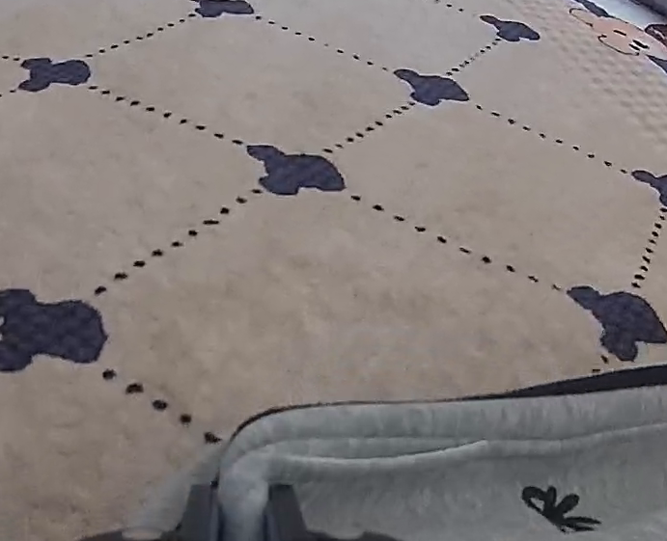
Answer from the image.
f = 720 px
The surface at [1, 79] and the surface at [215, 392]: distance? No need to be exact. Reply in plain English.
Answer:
The surface at [1, 79] and the surface at [215, 392] sit about 36 centimeters from each other.
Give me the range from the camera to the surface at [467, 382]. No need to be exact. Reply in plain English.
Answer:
The distance from the camera to the surface at [467, 382] is 34 centimeters.
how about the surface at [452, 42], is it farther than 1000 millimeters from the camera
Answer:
no
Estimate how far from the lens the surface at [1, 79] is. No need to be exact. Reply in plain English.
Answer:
Along the camera's viewing axis, the surface at [1, 79] is 52 centimeters out.
